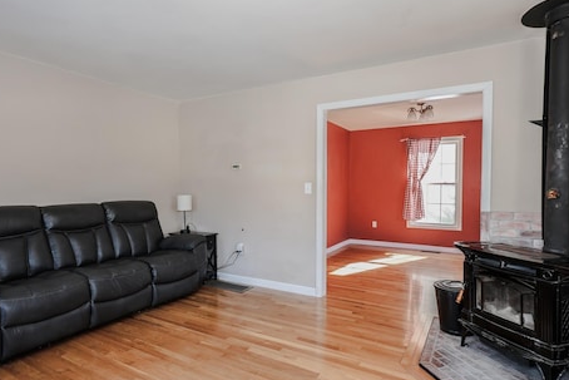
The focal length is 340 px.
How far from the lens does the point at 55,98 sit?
353cm

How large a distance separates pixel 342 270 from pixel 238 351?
109 inches

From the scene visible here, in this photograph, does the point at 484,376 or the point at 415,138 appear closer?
the point at 484,376

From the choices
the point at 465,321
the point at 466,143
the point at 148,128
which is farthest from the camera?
the point at 466,143

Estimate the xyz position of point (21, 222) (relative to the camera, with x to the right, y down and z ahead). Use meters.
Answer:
(-2.32, 0.29, 2.99)

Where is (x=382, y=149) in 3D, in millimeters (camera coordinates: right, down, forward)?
(1944, -786, 6750)

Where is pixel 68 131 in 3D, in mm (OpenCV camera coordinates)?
(-2326, -630, 3652)

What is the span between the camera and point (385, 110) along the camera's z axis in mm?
5204

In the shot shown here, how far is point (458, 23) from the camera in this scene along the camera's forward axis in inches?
100

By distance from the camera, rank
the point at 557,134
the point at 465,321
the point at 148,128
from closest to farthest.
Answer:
1. the point at 557,134
2. the point at 465,321
3. the point at 148,128

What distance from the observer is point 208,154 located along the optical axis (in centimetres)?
467

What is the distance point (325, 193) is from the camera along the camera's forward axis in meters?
3.86

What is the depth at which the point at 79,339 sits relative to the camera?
109 inches

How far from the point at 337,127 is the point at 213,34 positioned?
411cm

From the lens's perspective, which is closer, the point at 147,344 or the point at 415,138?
the point at 147,344

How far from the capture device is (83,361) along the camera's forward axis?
2403mm

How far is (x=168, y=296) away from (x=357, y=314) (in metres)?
1.91

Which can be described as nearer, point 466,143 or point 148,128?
point 148,128

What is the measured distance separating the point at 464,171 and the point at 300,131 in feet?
12.4

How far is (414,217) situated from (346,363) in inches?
180

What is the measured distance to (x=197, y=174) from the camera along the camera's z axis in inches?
189

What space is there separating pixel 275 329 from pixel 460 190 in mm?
4775

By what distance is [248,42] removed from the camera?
9.41 feet
